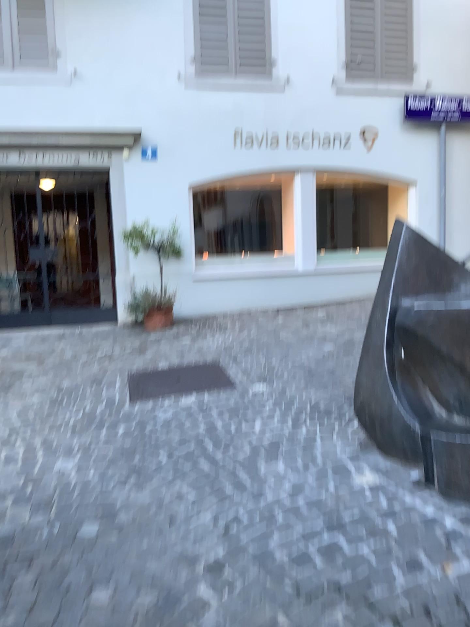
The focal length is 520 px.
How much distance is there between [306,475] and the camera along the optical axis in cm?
257

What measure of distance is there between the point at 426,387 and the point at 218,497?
1090 millimetres

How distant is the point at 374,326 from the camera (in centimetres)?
264

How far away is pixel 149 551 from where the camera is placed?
2.10 meters

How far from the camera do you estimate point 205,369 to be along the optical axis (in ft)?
13.9

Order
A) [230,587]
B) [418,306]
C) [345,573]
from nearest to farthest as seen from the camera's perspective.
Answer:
[345,573], [230,587], [418,306]

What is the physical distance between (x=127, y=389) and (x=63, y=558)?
190 centimetres

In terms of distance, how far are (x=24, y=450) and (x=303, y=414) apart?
174 cm

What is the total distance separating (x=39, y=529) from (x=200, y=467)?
821 mm

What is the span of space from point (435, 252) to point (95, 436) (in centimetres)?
229

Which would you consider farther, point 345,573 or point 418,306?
point 418,306

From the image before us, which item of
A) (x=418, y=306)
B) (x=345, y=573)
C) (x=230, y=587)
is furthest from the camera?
(x=418, y=306)

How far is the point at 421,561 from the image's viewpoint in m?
1.83

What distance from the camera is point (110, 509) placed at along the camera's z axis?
242 centimetres

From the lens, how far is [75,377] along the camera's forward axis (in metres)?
4.27

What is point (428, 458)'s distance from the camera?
89.6 inches

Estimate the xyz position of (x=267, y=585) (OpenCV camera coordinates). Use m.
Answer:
(0.12, 1.01, 1.89)

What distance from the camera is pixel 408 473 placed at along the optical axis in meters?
2.43

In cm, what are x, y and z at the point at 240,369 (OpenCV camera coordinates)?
(5, 52, 434)

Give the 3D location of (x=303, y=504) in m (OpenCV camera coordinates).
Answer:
(0.31, 0.87, 2.31)

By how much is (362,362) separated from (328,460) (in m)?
0.53
